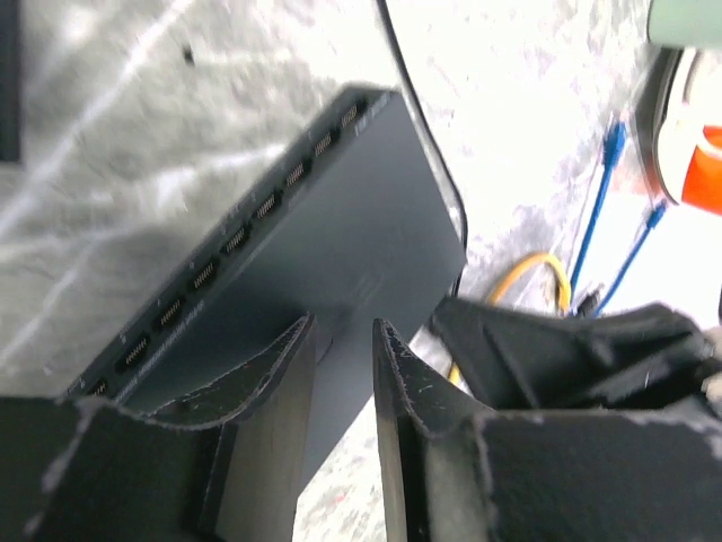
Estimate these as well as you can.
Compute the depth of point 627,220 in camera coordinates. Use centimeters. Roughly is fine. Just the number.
49
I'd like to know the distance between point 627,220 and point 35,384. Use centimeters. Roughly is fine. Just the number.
54
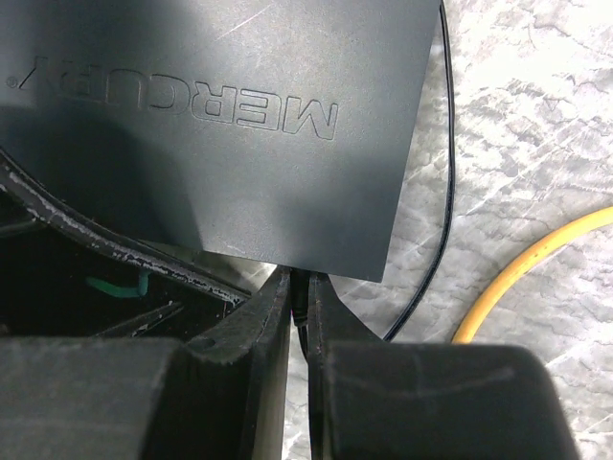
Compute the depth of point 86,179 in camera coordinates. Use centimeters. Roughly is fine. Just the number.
13
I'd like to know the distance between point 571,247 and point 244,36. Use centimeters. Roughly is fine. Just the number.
14
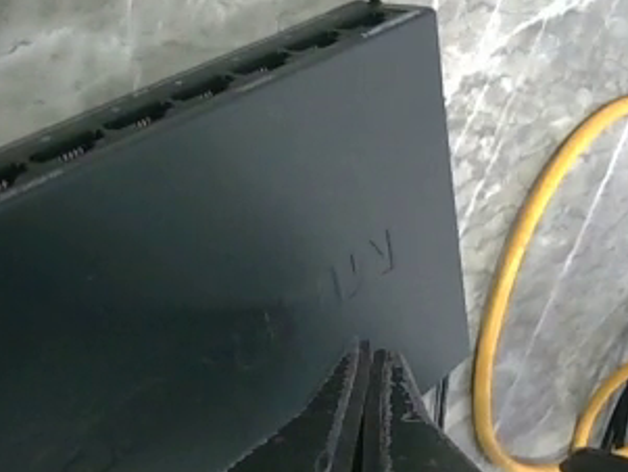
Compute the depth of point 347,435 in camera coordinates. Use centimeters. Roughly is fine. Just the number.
10
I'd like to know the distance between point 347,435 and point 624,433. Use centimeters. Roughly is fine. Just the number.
31
